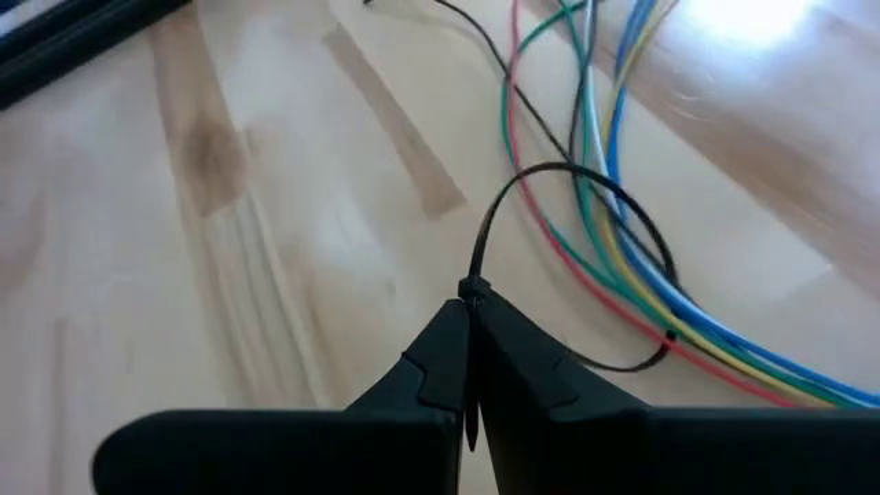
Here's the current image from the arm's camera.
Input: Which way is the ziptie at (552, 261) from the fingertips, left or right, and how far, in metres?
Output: 0.036 metres right
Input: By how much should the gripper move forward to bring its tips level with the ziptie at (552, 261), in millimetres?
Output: 75 millimetres
